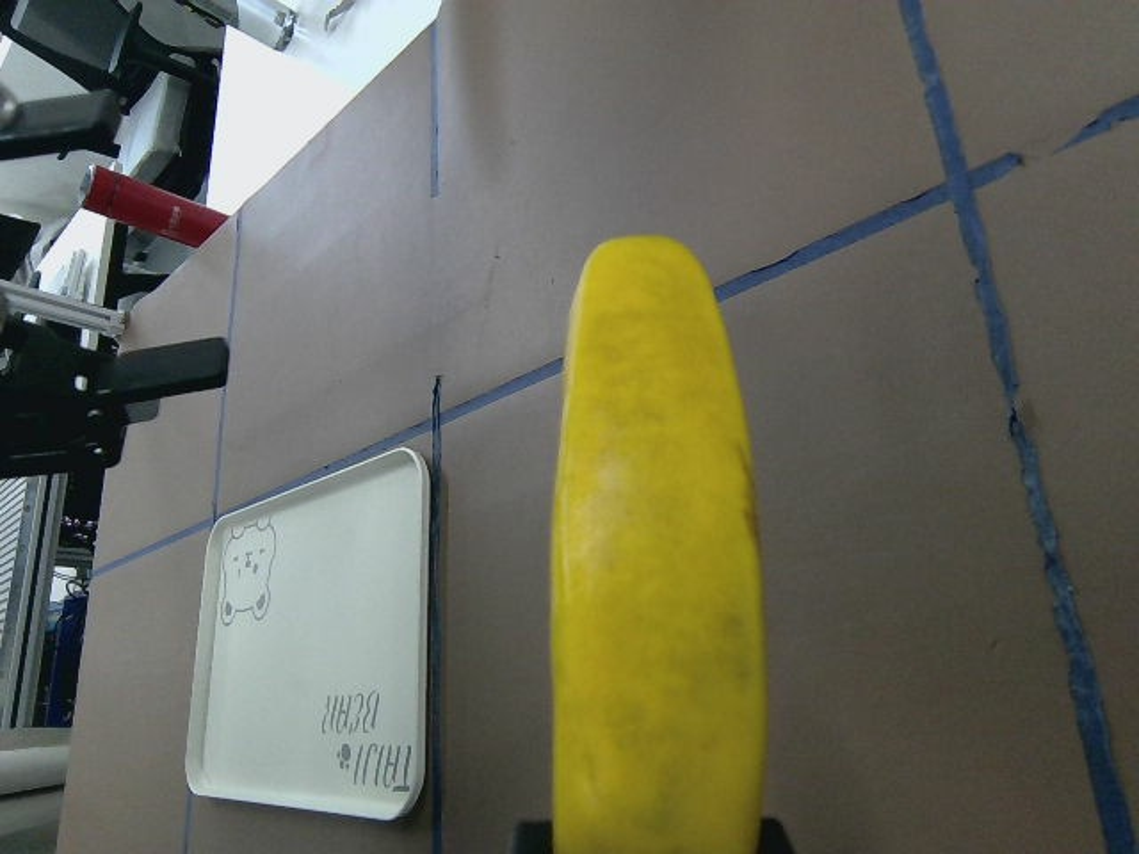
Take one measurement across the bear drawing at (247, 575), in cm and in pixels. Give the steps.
Real size ≈ 8.5 cm
Edges: (246, 610), (250, 524)
Apparent size = √((250 - 246)² + (610 - 524)²) = 86 px
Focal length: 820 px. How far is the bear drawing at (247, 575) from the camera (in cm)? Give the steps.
Depth = focal length · real size / apparent size = 820 · 8.5 / 86 = 81.0 cm
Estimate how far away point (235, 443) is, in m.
0.902
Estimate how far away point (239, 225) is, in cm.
102.6
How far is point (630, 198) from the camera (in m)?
0.535
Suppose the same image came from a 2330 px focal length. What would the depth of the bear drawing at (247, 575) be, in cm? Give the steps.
Depth = focal length · real size / apparent size = 2330 · 8.5 / 86 = 230.3 cm
